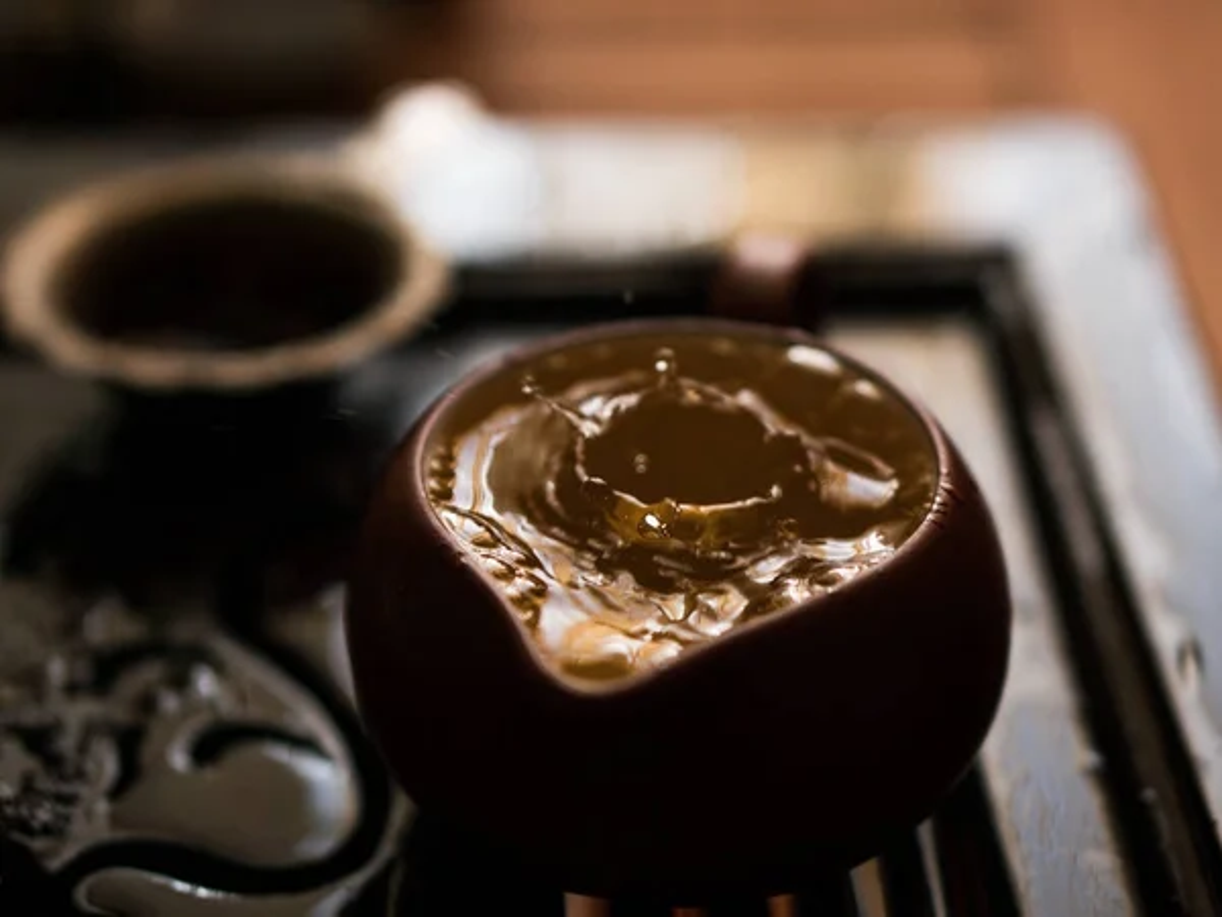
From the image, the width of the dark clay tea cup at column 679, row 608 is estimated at 8.5cm.
